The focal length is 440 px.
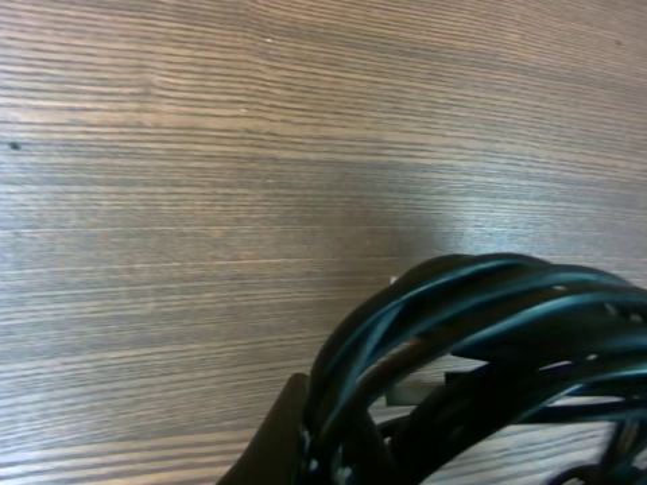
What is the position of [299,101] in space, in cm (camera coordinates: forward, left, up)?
(19.4, 1.0, 6.2)

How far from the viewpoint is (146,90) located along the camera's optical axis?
6.79 inches

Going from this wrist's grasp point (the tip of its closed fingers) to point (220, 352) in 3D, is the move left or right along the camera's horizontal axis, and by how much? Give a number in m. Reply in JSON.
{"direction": "left", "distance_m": 0.043}

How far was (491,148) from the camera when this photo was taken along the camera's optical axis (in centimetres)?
23.0

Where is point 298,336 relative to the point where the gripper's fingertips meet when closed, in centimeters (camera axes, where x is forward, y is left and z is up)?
(10.4, 1.1, -0.9)

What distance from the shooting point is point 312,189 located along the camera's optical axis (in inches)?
7.79

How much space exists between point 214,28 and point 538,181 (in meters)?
0.184

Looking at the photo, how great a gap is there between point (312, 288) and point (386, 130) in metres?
0.083

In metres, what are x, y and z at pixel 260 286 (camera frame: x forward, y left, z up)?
(0.192, 0.027, -0.019)

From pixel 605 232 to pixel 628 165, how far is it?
1.77 inches

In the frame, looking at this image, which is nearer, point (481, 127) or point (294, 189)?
point (294, 189)

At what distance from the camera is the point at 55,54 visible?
0.162 metres

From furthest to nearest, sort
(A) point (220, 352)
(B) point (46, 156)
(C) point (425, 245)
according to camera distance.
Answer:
(C) point (425, 245) > (A) point (220, 352) > (B) point (46, 156)

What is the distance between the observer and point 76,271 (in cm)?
16.7

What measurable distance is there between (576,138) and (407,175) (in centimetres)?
11.4

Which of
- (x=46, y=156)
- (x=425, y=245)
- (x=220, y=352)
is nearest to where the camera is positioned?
(x=46, y=156)

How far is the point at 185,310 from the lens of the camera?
0.182 metres

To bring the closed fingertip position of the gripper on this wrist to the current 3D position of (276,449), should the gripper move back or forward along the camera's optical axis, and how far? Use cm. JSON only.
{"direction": "back", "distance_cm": 3.3}

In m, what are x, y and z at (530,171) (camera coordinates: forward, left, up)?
(0.240, -0.114, 0.039)

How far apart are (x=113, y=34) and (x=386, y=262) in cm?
15.0

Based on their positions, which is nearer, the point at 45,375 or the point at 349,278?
the point at 45,375

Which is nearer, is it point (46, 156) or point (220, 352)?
point (46, 156)

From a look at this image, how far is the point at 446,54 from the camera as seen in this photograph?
0.218 m

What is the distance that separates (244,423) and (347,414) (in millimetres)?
135

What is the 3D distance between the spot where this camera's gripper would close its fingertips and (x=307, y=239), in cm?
10.9

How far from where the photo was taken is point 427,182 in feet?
0.715

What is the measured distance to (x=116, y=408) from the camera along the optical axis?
17.5 centimetres
